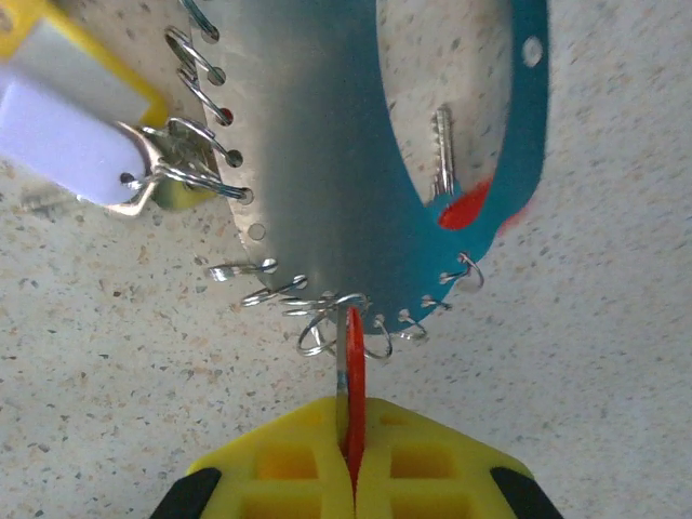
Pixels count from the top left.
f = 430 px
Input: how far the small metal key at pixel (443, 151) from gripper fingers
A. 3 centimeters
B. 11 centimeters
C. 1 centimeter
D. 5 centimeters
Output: B
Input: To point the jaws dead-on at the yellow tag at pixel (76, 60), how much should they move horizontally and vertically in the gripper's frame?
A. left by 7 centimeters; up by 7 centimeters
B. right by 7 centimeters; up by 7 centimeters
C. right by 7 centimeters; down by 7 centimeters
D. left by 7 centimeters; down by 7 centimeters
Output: A
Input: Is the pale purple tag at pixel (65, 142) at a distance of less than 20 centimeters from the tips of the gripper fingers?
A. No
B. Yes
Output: B
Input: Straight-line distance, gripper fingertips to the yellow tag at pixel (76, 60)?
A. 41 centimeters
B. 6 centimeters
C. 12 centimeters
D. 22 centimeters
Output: C
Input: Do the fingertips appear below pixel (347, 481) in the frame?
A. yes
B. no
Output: B
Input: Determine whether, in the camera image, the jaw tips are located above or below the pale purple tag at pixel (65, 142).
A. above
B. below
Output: B
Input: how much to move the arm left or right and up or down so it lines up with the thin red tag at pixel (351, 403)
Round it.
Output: Left by 0 centimeters; up by 2 centimeters.
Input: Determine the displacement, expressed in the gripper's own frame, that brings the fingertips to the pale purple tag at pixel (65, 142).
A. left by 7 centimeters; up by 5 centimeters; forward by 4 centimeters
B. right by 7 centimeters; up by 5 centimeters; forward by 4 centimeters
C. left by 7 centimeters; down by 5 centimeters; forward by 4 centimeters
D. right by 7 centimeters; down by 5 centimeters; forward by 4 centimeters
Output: A
